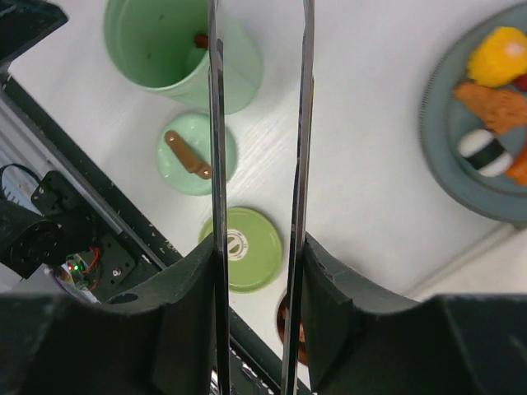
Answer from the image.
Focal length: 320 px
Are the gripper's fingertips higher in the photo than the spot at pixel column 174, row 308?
yes
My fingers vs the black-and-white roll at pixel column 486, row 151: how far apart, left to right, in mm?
224 right
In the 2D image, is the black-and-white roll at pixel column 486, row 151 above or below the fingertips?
above
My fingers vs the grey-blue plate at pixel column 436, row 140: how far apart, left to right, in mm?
190 right
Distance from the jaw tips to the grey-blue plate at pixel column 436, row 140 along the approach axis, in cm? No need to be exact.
18
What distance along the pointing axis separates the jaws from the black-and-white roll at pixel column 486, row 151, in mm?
154
